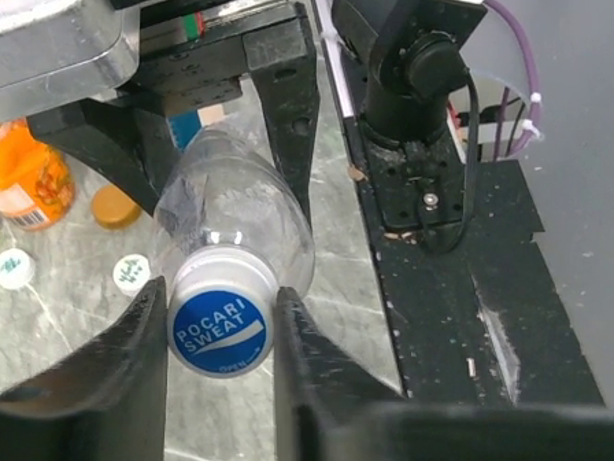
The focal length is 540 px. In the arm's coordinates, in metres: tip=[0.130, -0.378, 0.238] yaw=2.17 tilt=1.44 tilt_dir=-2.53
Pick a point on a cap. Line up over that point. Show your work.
Cap: at (218, 331)
Where the gripper would land: (288, 449)
Gap right in the image ~ -0.002 m
Gap up in the image ~ -0.011 m (as if seen from straight overhead; perspective puts the point's pixel above the landing spot)
Image right, in the arm's axes = (cos(yaw), sin(yaw)) = (cos(2.17), sin(2.17)) = (-0.564, 0.826)
Image up, in the arm's axes = (-sin(yaw), cos(yaw)) = (-0.826, -0.564)
Move = gap right * image right + gap up * image up = -0.002 * (-0.564, 0.826) + (-0.011) * (-0.826, -0.564) = (0.010, 0.005) m
Target = tip + move = (0.130, -0.378) + (0.010, 0.005) = (0.140, -0.373) m
Length of the move = sqrt(0.010**2 + 0.005**2) = 0.011 m
Lined up already (within 0.02 m)? 0.011 < 0.02, so yes
